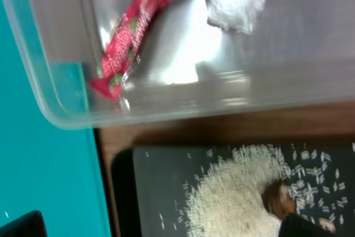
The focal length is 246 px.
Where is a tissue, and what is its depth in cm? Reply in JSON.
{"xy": [231, 14], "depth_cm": 18.5}
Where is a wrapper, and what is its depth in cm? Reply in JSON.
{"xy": [126, 45], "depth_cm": 19.2}
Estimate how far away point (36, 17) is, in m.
0.157
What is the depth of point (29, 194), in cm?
31.5
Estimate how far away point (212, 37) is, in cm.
22.4
